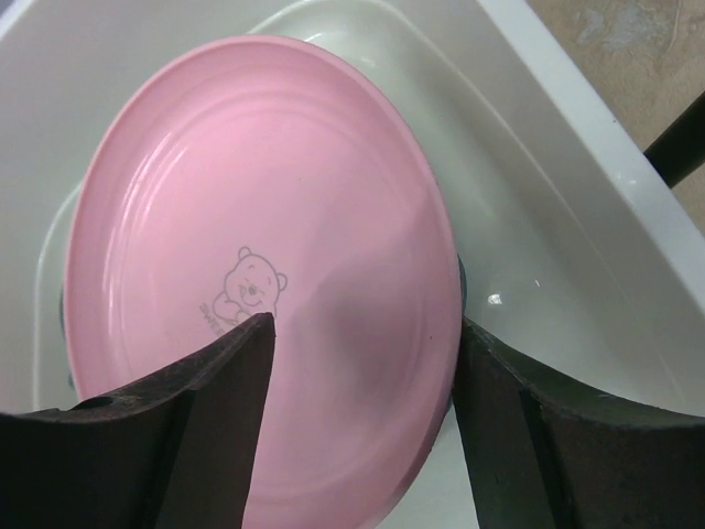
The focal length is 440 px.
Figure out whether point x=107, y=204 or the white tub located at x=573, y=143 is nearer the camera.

white tub located at x=573, y=143

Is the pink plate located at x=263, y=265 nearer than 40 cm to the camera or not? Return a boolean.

True

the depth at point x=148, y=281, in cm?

20.3

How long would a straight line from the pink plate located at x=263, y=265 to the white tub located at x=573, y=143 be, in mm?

125

